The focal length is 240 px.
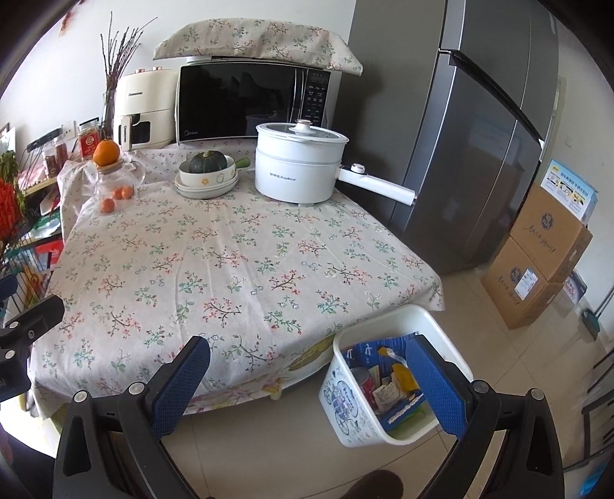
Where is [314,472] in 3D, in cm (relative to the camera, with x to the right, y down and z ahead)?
(1.4, 45.2, 38.4)

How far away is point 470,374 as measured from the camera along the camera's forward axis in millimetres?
329

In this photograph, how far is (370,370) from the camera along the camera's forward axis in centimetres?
42.4

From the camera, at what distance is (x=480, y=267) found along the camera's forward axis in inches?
42.69

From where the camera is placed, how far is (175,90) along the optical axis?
0.515 metres

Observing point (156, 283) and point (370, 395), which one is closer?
point (156, 283)

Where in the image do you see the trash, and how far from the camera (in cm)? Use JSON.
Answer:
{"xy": [394, 380], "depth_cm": 41.3}

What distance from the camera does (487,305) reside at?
0.873m

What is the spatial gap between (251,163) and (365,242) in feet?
1.522

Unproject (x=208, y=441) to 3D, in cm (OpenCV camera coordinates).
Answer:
(-22.7, 38.9, 39.6)

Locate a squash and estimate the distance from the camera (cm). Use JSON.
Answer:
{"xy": [207, 161], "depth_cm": 48.4}

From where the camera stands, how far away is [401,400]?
38.6 centimetres

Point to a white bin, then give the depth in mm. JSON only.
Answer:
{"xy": [341, 394], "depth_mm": 378}

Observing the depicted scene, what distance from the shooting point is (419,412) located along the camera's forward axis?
357 millimetres

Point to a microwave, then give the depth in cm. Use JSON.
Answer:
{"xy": [253, 102], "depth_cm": 55.0}

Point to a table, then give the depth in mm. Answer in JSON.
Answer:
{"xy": [245, 260], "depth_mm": 395}

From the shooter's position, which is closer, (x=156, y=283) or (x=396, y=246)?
(x=156, y=283)

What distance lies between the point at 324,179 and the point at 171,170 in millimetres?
489

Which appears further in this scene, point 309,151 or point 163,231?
point 309,151

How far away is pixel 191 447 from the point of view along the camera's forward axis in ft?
1.227

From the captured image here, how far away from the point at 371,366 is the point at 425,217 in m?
0.455

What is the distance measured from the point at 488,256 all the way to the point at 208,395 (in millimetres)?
1395

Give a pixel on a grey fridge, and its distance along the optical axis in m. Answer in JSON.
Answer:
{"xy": [480, 145], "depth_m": 0.502}
